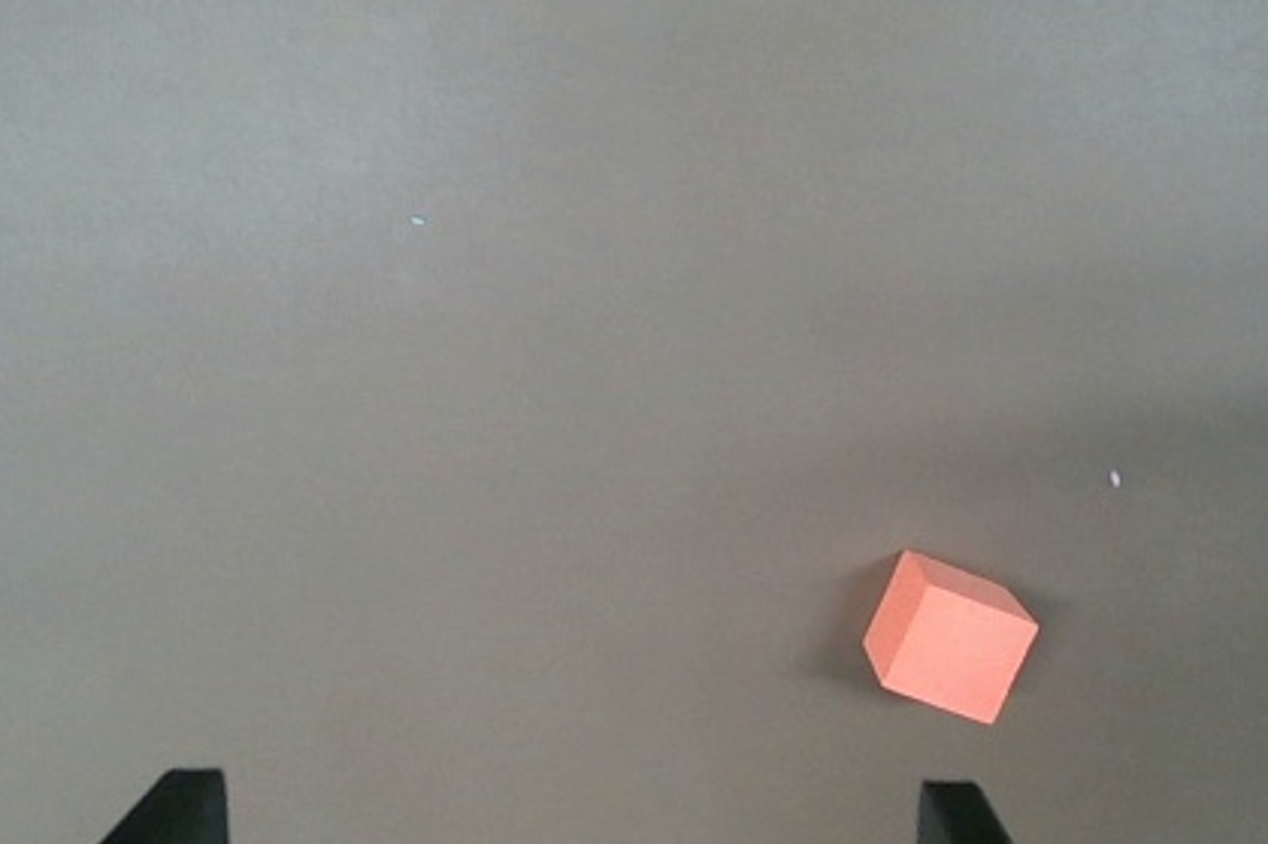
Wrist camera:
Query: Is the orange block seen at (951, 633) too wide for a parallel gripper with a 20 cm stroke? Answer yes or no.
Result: No.
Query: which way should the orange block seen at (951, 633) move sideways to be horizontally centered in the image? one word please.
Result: Left.
